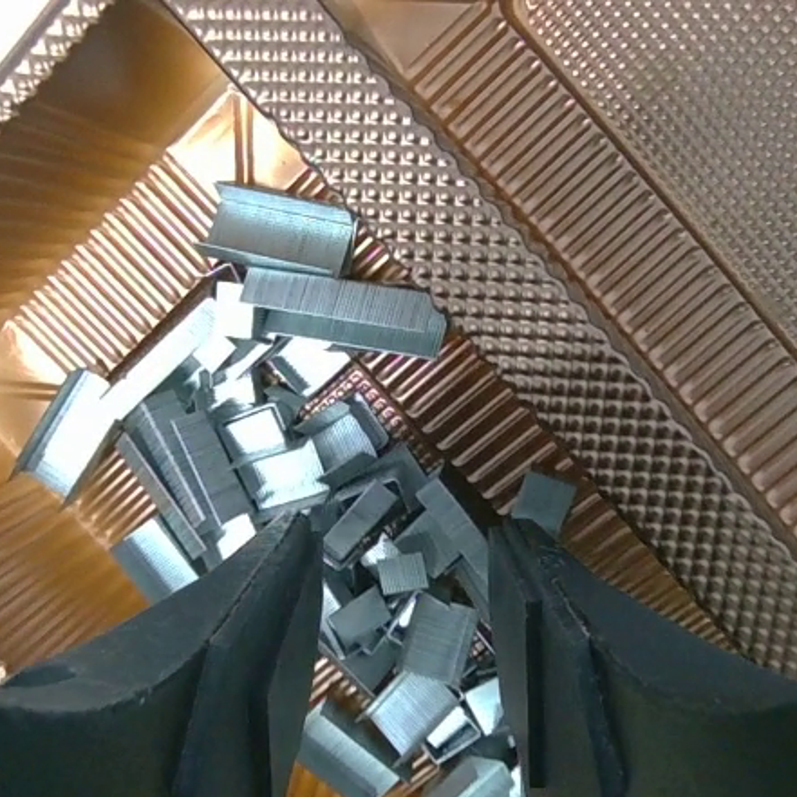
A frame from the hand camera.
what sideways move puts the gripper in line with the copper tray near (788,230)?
From here, 7.2 cm right.
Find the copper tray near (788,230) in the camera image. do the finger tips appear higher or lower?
The finger tips are lower in the camera image.
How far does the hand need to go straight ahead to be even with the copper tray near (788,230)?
Approx. 4.1 cm.
